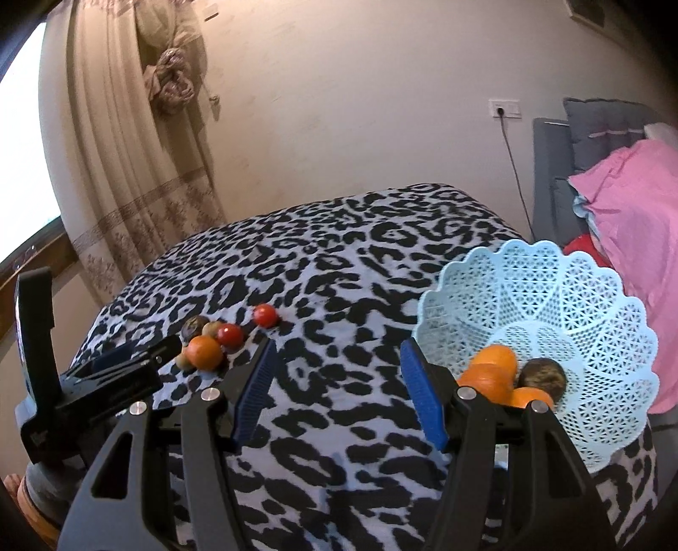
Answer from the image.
Which one is deeper in the image, the point at 130,411 or the point at 251,491?
A) the point at 251,491
B) the point at 130,411
A
Which one is deeper in the image, the point at 485,163 or the point at 376,377?
A) the point at 485,163
B) the point at 376,377
A
Which one is deeper in the image, the point at 279,219 or the point at 499,416?
A) the point at 279,219
B) the point at 499,416
A
